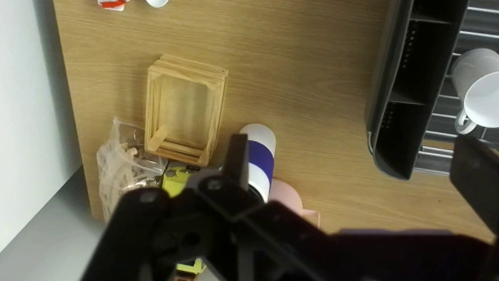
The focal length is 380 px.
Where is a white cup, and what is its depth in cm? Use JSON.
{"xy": [495, 91], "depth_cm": 43.1}
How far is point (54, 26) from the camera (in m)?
0.724
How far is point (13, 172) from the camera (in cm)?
70.7
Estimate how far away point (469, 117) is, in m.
0.455
